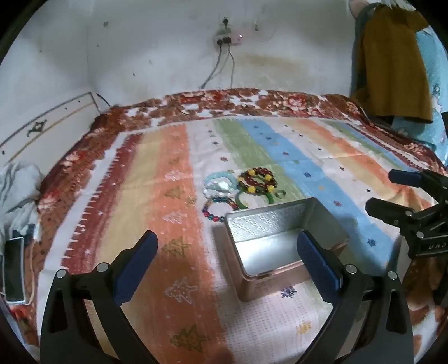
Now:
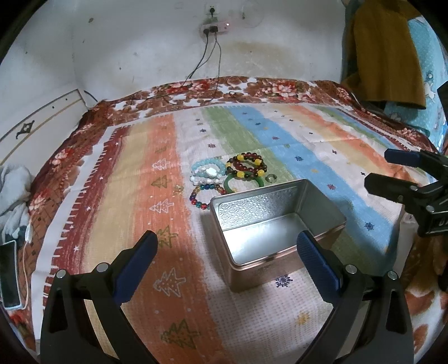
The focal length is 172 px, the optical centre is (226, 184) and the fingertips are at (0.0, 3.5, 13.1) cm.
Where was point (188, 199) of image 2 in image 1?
[201, 212]
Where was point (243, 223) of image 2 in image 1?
[253, 237]
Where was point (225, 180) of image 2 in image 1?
[236, 194]
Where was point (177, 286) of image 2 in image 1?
[189, 293]
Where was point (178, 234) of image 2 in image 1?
[190, 244]
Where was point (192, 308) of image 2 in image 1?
[202, 315]
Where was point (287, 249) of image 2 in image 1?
[293, 263]
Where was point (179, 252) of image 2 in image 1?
[191, 262]
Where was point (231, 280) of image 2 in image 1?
[240, 290]
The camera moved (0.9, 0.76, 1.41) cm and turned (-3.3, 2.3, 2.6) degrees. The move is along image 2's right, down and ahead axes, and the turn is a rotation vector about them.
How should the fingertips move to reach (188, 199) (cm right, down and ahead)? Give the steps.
Same point in image 1: (201, 212)
Lens distortion: small
Corrected for the turn = (201, 212) rotated by (3.3, -2.3, -2.6) degrees = (195, 203)
Disparity in x = 195 - 188 = 7 px, too small to triangulate
Estimated depth: about 29.0 cm
Right of the camera: about -6.6 cm
Down from the camera: about 2.6 cm
From the fingertips = (right, down, depth) - fingertips = (-6.6, 2.6, 29.0) - (0.0, 3.5, 13.1) = (-6.6, -0.9, 15.9) cm
Would the fingertips close on that exact spot? no
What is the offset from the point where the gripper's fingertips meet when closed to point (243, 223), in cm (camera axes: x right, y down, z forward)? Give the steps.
Same point in image 1: (253, 237)
Lens distortion: small
Corrected for the turn = (253, 237) rotated by (3.3, -2.3, -2.6) degrees = (248, 225)
Disparity in x = 248 - 243 = 5 px, too small to triangulate
Estimated depth: about 23.9 cm
Right of the camera = (x - centre x) * depth / focal length = (243 - 226) * 23.9 / 172 = 2.4 cm
Down from the camera = (y - centre y) * depth / focal length = (223 - 184) * 23.9 / 172 = 5.4 cm
From the fingertips = (right, down, depth) - fingertips = (2.4, 5.4, 23.9) - (0.0, 3.5, 13.1) = (2.4, 1.9, 10.8) cm
Would the fingertips close on that exact spot? no
